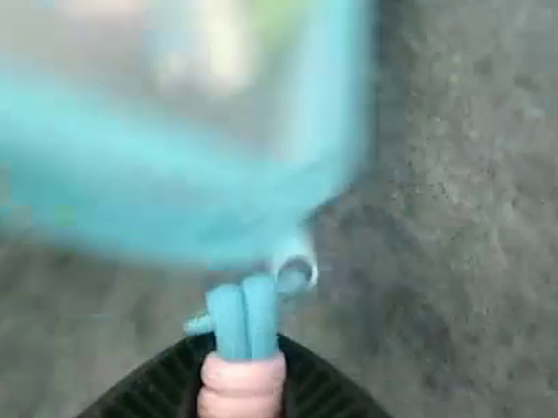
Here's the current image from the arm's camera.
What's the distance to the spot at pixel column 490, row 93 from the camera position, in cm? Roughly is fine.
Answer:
About 20 cm
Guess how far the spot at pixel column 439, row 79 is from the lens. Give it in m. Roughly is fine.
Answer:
About 0.20 m
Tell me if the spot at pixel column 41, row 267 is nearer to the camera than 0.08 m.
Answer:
No
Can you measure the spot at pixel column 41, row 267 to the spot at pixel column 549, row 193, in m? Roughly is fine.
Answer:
About 0.16 m
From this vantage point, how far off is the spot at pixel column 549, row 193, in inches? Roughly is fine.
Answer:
About 8 in
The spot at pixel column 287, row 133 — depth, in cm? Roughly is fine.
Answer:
About 18 cm
